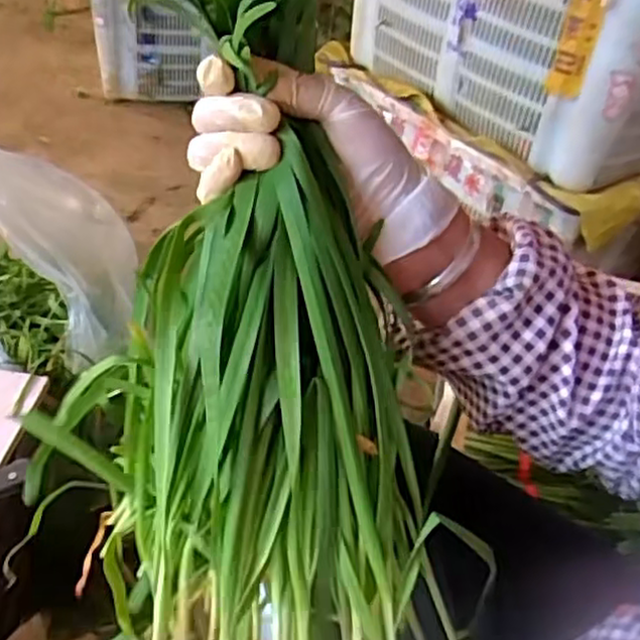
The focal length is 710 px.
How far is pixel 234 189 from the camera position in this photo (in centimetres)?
34.3

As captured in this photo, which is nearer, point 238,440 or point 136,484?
point 238,440

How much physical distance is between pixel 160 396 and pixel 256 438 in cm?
5.7

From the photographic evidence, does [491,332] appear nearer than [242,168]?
No

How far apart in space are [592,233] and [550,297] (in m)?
0.945

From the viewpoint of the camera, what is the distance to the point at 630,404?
0.420m

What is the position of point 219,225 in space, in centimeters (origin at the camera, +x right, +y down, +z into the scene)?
(-4.9, -4.6, 34.0)

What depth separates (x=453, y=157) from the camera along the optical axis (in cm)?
136.9

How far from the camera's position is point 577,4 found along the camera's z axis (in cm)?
110.8

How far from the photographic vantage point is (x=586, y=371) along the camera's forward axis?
0.421 meters

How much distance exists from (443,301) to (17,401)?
538mm

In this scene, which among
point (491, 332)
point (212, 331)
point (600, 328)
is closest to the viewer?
point (212, 331)

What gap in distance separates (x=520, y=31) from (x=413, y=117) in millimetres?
265

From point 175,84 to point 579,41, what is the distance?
1.505 metres

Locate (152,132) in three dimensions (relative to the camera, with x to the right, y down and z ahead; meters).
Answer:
(-0.502, -0.557, 2.086)

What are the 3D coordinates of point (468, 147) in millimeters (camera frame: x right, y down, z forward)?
(262, -309, 1318)

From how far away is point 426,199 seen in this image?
0.371 metres

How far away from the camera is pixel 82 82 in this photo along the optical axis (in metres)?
2.450

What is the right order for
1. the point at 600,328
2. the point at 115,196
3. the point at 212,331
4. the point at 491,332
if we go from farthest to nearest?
the point at 115,196, the point at 600,328, the point at 491,332, the point at 212,331

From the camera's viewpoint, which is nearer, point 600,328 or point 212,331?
point 212,331

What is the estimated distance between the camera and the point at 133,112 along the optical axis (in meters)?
2.214

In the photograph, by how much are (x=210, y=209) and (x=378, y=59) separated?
1.291 meters

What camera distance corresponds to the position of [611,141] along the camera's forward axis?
45.89 inches
